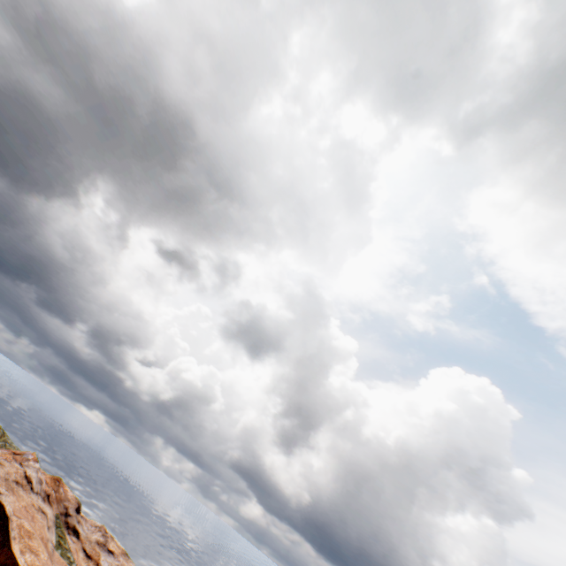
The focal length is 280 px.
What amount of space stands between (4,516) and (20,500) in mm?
8815

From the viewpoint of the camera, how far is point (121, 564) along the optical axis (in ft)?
127

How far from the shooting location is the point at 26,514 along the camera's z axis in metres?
27.7

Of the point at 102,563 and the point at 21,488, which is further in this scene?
the point at 102,563

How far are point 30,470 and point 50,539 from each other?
24.4 ft

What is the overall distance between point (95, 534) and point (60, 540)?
7.33 meters

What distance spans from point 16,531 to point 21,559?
314 centimetres

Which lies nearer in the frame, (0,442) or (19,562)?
(19,562)

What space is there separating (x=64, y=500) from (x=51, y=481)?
2.93m

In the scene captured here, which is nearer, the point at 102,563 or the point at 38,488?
the point at 38,488

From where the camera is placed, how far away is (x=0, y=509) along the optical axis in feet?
71.3

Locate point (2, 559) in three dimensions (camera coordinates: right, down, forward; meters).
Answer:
(-20.23, 19.91, 20.39)

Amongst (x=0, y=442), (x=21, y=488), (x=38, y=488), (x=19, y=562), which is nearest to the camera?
(x=19, y=562)

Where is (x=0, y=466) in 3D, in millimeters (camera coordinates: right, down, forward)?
(-28206, 18318, 28250)

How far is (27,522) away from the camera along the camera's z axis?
86.9ft

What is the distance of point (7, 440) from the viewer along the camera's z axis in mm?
37031

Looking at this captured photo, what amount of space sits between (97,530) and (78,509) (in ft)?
15.6

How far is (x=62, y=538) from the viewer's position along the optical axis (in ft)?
108

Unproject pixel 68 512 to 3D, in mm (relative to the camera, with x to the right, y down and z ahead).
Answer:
(-26926, 28814, 35531)

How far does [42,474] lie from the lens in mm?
33031

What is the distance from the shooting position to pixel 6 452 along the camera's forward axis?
3309 cm

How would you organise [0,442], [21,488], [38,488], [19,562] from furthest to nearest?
[0,442] > [38,488] > [21,488] > [19,562]

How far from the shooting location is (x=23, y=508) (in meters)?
27.8
